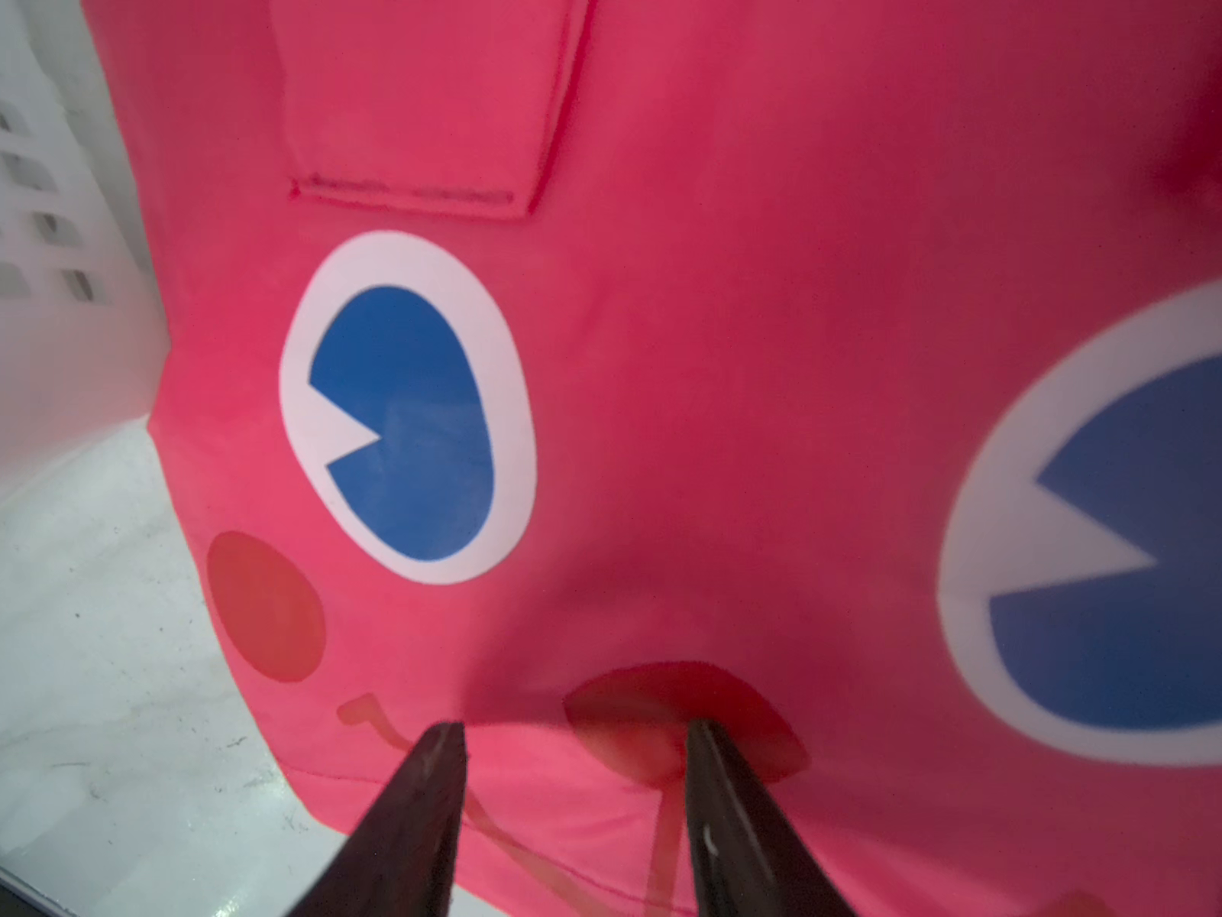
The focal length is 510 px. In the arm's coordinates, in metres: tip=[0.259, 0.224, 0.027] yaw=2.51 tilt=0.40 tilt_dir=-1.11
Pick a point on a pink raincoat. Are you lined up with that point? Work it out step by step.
Pink raincoat: at (732, 398)
Spot straight below the gripper: (596, 720)
Error right in the image ≈ 0.022 m
Error up in the image ≈ 0.063 m
Image right, in the arm's axes = (cos(yaw), sin(yaw)) = (cos(2.51), sin(2.51)) = (-0.807, 0.590)
Image up, in the arm's axes = (-sin(yaw), cos(yaw)) = (-0.590, -0.807)
Move = error right × image right + error up × image up = 0.022 × (-0.807, 0.590) + 0.063 × (-0.590, -0.807) = (-0.055, -0.038) m
New position = tip + move = (0.259, 0.224) + (-0.055, -0.038) = (0.204, 0.186) m
Distance to move = √((-0.055)² + (-0.038)²) = 0.067 m
Lined up (within 0.02 m)? 0.067 ≥ 0.02, so no
